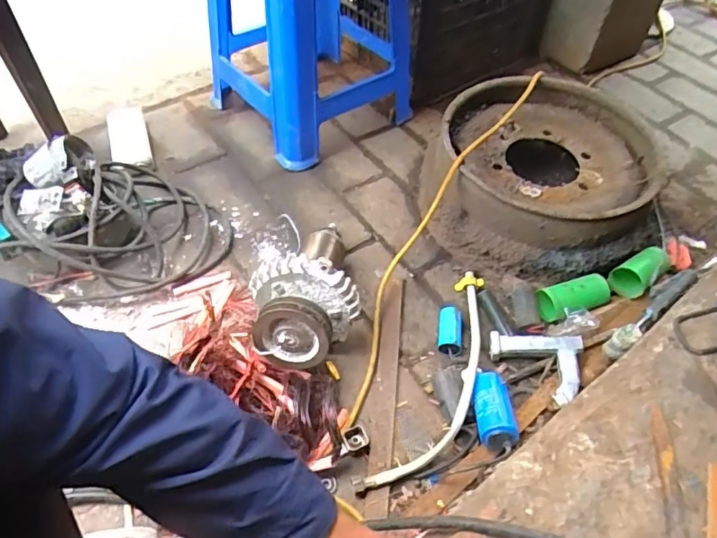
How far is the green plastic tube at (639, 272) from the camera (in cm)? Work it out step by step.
Opposite edges: (611, 291), (667, 254)
Actual span ≈ 11.4 cm
Span in the image = √((667 - 611)² + (291 - 254)²) = 67 px
Focal length ≈ 530 px
Distance = focal length · actual span / span in the image = 530 · 11.4 / 67 = 90.2 cm
